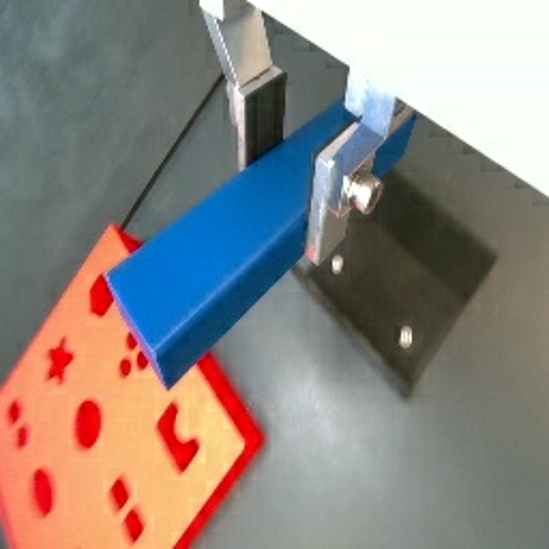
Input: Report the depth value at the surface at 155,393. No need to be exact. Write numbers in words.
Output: thirty centimetres
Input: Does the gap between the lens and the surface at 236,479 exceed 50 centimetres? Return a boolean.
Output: false
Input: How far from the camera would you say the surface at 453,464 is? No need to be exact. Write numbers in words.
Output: twenty-six centimetres
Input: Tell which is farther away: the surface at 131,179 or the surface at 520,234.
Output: the surface at 131,179
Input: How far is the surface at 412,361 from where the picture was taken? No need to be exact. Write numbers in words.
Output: twenty-eight centimetres
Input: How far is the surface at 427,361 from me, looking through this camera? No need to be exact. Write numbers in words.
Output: twenty-seven centimetres
